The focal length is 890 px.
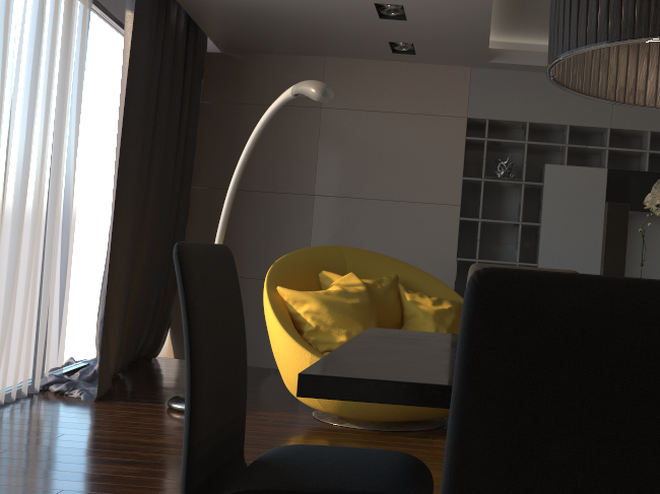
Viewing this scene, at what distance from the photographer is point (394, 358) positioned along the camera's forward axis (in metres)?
1.82

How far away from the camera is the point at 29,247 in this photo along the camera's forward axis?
523 cm

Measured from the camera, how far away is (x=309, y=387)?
1516 mm

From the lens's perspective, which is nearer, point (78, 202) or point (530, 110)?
point (78, 202)

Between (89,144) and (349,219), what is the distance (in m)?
1.97

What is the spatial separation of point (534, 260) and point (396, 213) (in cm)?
122

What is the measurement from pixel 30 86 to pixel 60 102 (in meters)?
0.46

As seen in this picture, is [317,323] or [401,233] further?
[401,233]

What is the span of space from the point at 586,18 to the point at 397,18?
420 cm

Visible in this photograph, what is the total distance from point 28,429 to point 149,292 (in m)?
2.17

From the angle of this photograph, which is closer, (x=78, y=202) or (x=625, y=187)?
(x=78, y=202)

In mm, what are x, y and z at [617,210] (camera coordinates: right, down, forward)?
(1233, -157, 3716)

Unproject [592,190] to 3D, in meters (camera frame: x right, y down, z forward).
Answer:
(2.05, -0.45, 6.79)

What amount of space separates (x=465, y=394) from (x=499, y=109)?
610 cm

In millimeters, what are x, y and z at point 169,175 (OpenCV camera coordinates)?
(-1136, -511, 6646)

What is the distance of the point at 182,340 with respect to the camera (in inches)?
294

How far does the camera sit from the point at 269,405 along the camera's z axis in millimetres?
5558

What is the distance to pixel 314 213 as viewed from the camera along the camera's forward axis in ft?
23.4

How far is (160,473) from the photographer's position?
3.83 metres

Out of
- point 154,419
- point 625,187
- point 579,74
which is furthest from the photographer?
point 625,187

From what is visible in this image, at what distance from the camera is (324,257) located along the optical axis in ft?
18.6

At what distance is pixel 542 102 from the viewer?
22.5 ft

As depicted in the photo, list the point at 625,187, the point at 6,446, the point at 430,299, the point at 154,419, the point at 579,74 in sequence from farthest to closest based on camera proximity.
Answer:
the point at 625,187 → the point at 430,299 → the point at 154,419 → the point at 6,446 → the point at 579,74
